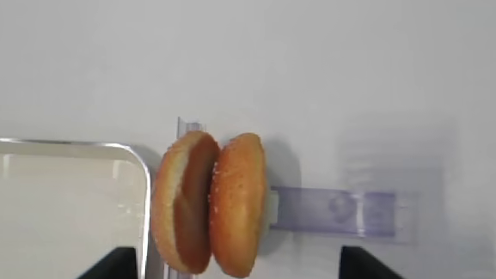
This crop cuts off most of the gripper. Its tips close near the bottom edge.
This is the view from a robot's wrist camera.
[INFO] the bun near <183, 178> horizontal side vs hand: left
